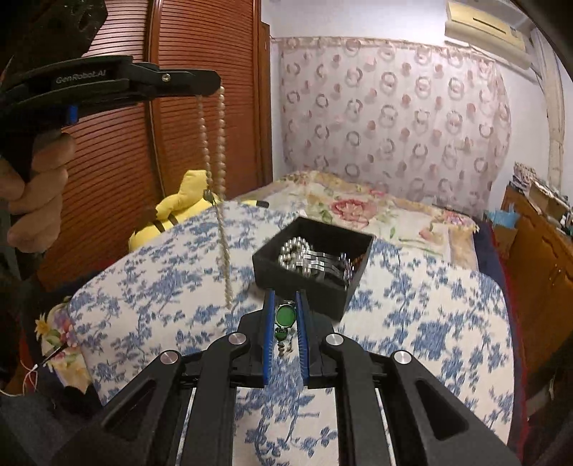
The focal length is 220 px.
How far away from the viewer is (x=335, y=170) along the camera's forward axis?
213.5cm

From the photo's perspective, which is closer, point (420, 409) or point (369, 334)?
point (420, 409)

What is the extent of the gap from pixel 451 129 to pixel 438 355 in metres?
2.023

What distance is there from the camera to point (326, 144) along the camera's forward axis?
6.687 feet

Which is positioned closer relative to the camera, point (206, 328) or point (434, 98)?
point (206, 328)

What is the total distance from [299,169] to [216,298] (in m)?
2.237

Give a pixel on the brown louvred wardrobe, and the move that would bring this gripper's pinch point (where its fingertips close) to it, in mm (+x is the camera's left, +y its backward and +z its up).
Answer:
(118, 143), offset (653, -488, 419)

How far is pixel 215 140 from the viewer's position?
102.6cm

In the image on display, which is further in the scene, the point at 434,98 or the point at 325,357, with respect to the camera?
the point at 434,98

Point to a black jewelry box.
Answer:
(272, 260)

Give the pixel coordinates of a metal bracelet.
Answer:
[319, 264]

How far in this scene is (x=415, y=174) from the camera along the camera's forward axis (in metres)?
1.725

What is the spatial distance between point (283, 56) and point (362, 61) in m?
0.835

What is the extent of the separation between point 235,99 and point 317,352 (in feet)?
4.296

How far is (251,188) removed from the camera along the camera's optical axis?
1.418 metres

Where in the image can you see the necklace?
(220, 151)

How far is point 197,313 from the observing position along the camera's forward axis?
26.7cm

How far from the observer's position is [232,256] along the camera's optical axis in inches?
14.57

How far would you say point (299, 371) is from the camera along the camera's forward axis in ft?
0.665

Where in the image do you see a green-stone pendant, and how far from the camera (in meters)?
[285, 315], 0.117 meters

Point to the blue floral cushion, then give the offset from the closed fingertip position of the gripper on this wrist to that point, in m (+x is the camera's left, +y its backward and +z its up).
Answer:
(430, 315), offset (-0.199, -0.115, -0.066)

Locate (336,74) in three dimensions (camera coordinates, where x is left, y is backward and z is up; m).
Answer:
(-0.485, -1.601, 1.571)

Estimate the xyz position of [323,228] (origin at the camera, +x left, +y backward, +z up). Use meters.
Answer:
(-0.062, -0.349, 0.021)
